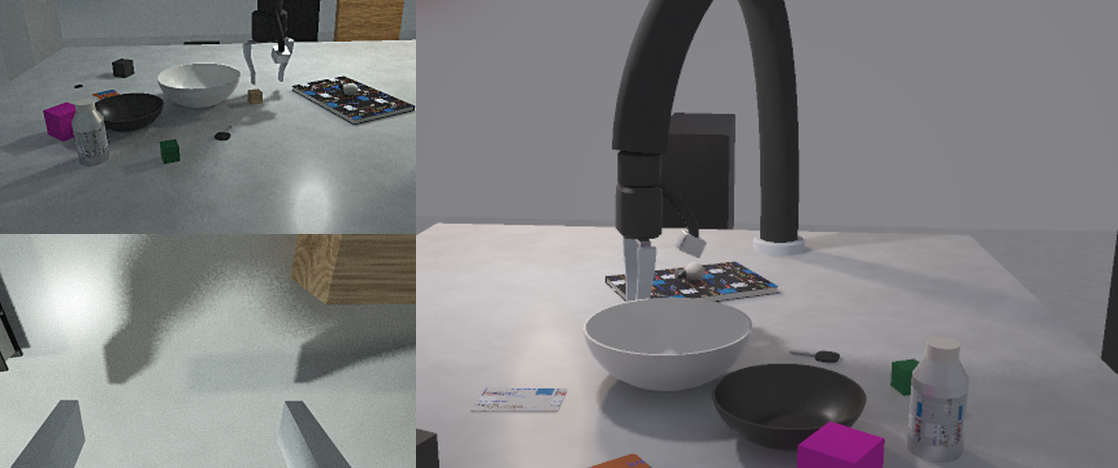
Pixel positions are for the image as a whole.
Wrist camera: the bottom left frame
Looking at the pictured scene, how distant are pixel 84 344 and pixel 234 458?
0.081m

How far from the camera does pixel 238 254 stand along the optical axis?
90mm

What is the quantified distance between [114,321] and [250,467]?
89 millimetres

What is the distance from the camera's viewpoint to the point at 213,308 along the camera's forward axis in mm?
98

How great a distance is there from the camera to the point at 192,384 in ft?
0.368

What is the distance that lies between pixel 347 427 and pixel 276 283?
7.3 centimetres

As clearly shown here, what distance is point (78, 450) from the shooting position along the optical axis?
86mm

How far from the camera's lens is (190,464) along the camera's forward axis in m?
0.133

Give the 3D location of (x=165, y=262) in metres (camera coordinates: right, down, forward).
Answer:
(-0.013, -0.027, 0.090)

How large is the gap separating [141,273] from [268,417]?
0.249 feet

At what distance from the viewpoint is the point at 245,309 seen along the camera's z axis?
100 mm

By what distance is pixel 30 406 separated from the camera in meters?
0.111

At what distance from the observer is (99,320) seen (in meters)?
0.096

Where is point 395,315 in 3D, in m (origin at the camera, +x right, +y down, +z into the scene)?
(0.063, -0.012, 0.106)
